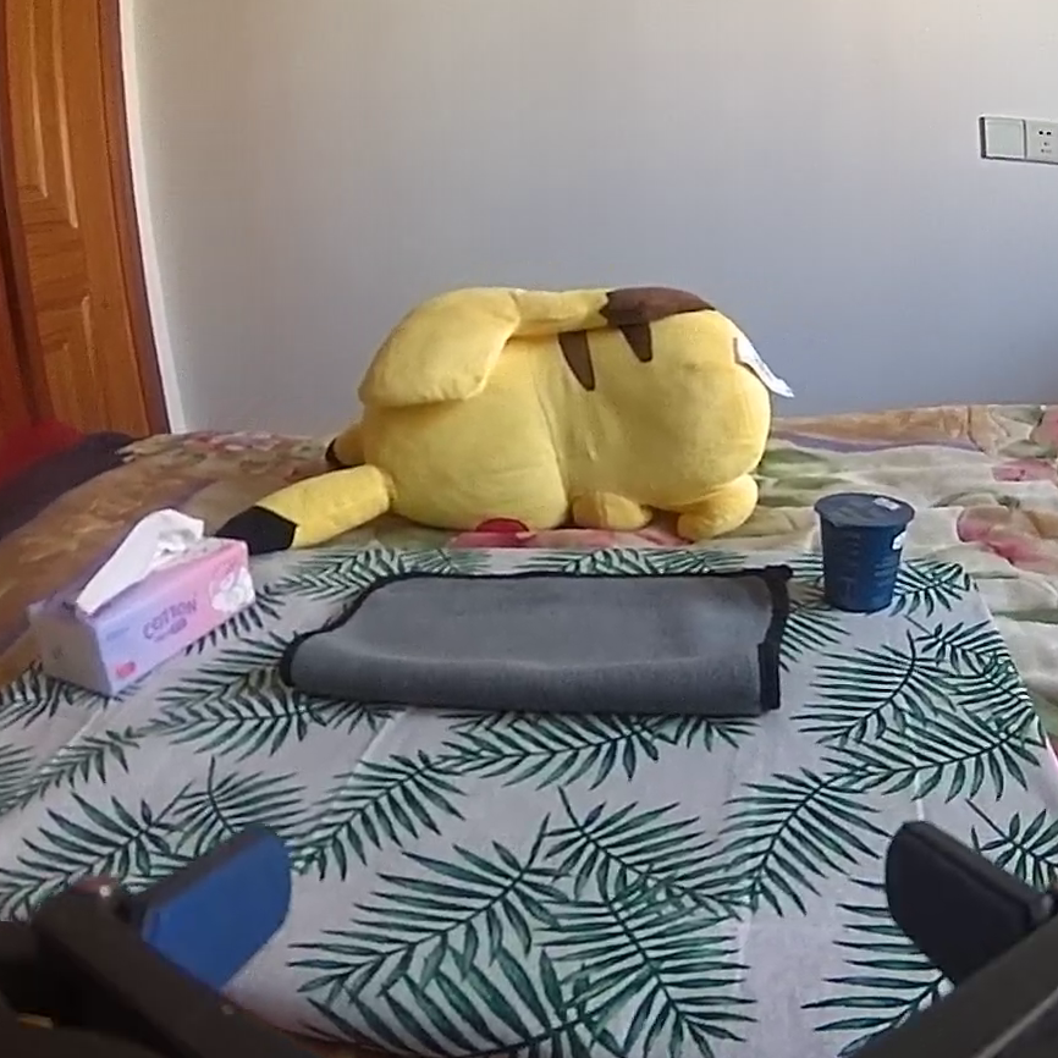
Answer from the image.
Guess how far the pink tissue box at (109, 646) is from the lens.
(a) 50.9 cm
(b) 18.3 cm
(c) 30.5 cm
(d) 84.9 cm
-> a
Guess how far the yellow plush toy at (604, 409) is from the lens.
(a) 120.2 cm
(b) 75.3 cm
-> b
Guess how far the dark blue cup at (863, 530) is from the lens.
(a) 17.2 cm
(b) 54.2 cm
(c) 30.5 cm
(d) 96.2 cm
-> b
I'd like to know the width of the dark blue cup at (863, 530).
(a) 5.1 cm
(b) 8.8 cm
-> a
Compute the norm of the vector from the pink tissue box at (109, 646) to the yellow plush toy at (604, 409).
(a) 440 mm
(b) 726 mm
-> a
